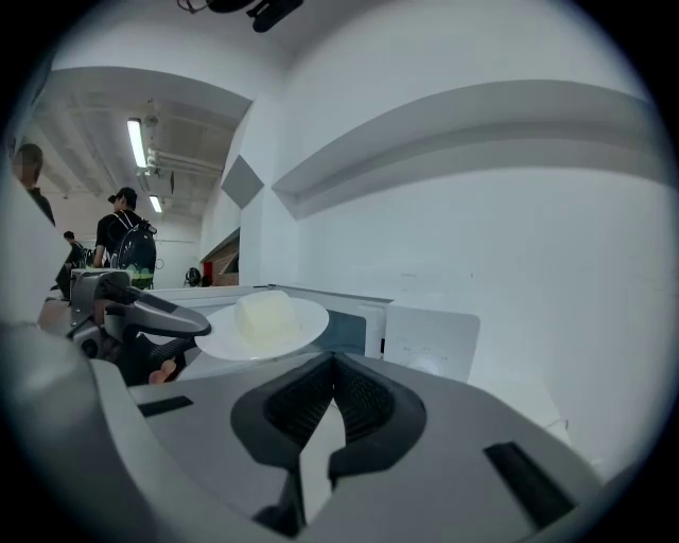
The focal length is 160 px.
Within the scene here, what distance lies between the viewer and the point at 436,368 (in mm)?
129

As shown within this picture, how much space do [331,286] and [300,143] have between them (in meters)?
0.612

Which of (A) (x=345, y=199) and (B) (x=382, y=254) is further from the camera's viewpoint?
(A) (x=345, y=199)

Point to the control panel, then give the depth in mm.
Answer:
[424,338], 141 mm

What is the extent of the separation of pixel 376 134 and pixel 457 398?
592mm

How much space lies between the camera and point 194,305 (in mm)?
274

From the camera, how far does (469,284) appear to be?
338 millimetres

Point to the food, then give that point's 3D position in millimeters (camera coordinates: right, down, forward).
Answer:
[264, 312], at (-74, 42, 151)

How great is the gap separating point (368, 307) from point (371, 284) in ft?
1.060

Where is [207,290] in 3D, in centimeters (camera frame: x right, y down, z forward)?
(-28.9, 4.2, 29.5)

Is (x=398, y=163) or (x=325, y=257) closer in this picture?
(x=398, y=163)

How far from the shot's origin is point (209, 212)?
8.882 ft

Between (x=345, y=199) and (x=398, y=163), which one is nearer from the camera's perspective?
(x=398, y=163)

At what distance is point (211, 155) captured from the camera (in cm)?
192.7

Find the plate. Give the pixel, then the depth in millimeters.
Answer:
(308, 323), 173 millimeters

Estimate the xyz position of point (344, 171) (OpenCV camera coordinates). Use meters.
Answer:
(0.027, -0.418, 0.602)

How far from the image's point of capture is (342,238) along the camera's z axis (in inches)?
24.24

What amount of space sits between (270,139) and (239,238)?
3.613 ft

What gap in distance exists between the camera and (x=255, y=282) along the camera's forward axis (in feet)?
2.391

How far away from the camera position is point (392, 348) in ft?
0.537
